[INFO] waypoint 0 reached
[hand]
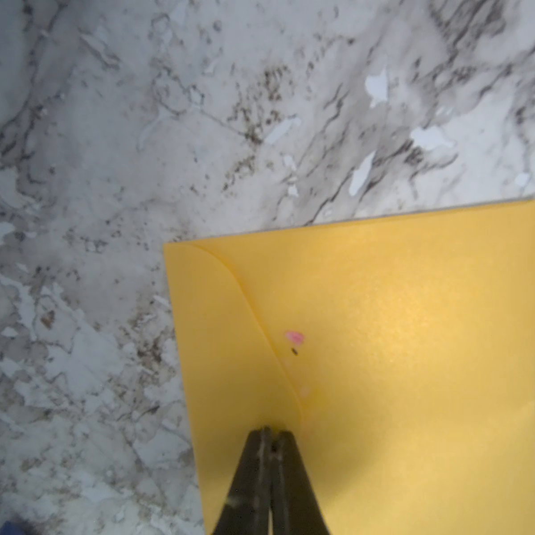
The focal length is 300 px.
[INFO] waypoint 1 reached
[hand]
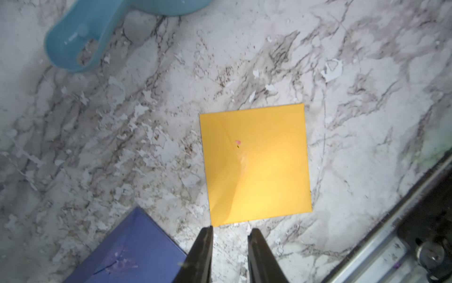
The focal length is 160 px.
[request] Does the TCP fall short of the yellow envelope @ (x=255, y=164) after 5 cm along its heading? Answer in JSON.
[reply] {"answer": true}
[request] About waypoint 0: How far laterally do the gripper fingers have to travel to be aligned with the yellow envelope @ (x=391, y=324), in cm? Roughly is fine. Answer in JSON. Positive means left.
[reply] {"left_cm": -4}
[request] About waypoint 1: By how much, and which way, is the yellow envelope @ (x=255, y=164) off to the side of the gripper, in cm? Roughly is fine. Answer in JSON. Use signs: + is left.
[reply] {"left_cm": -3}
